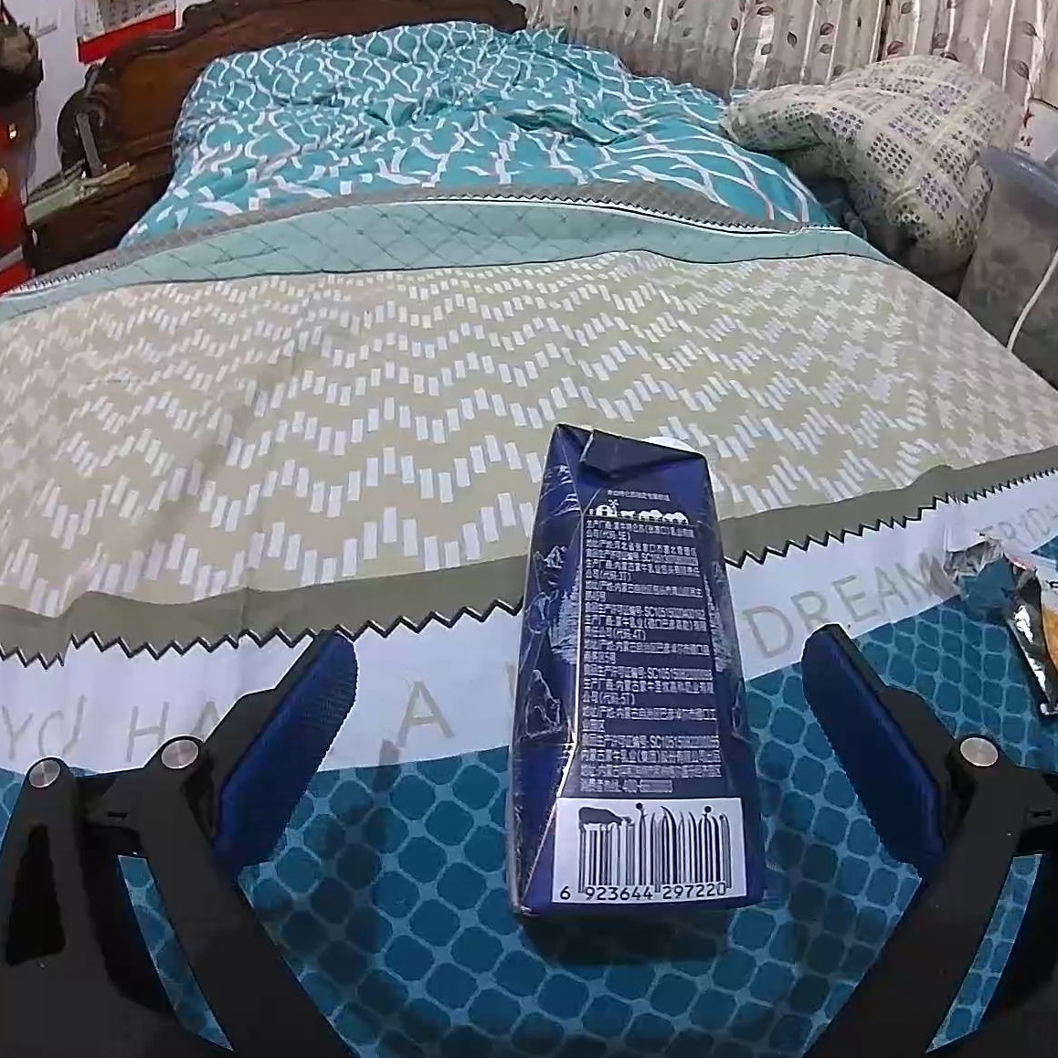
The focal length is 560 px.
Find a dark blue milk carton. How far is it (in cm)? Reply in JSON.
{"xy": [630, 684], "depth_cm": 10.0}
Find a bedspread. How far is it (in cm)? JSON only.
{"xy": [142, 456], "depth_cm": 18.7}
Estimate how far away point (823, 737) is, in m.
0.14
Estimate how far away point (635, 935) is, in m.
0.10
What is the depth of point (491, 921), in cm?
10.1
